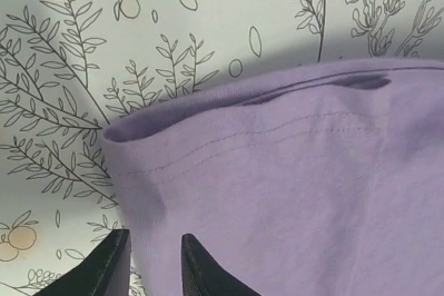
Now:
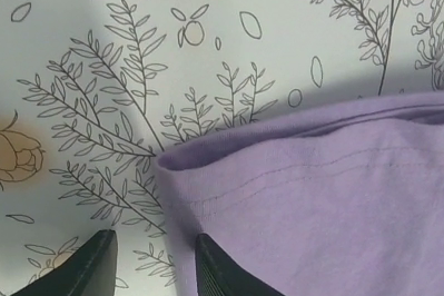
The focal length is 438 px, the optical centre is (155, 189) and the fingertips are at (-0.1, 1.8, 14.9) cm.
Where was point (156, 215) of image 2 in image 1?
[107, 187]
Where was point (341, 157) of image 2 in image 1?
[283, 124]
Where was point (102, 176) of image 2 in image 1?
[50, 150]
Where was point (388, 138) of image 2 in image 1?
[327, 104]
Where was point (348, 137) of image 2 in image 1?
[289, 104]
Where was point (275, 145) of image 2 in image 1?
[218, 114]
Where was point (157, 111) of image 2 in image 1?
[99, 85]
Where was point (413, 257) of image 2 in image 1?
[359, 219]
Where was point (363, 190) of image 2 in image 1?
[307, 156]
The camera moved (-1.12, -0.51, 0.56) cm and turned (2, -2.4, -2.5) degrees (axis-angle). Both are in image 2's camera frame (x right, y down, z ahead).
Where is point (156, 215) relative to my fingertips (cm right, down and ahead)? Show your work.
In image 1: (107, 187)
Lens distortion: small
Without the rotation = (107, 187) rotated by (-2, 2.4, 2.5) degrees = (125, 201)
Disparity in x = 125 − 156 = -31 px
Pixels from centre = 125 − 155 = -30 px
Depth = (focal length × move right − pixels from centre × move ahead) / disparity = (438 × (-1.12) − (-30) × 0.56) / (-31) = (-490.56 − (-16.8)) / (-31) = -473.76 / (-31) = 15.3 cm
Right of the camera = (x − centre x) × depth / focal length = (156 − 155) × 15.3 / 438 = 0.0 cm
Down from the camera = (y − centre y) × depth / focal length = (215 − 189) × 15.3 / 438 = 0.9 cm
Offset = (right, down, depth) − fingertips = (0.0, 0.9, 15.3) − (-0.1, 1.8, 14.9) = (0.1, -0.9, 0.4) cm
Between the fingers? maybe
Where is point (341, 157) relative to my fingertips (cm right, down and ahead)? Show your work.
In image 1: (283, 124)
Lens distortion: small
Without the rotation = (283, 124) rotated by (-2, 2.4, 2.5) degrees = (305, 145)
Disparity in x = 305 − 341 = -36 px
Pixels from centre = 305 − 155 = 150 px
Depth = (focal length × move right − pixels from centre × move ahead) / disparity = (438 × (-1.12) − 150 × 0.56) / (-36) = (-490.56 − 84) / (-36) = -574.56 / (-36) = 16.0 cm
Right of the camera = (x − centre x) × depth / focal length = (341 − 155) × 16.0 / 438 = 6.8 cm
Down from the camera = (y − centre y) × depth / focal length = (157 − 189) × 16.0 / 438 = -1.2 cm
Offset = (right, down, depth) − fingertips = (6.8, -1.2, 16.0) − (-0.1, 1.8, 14.9) = (6.9, -3.0, 1.1) cm
Between the fingers? no
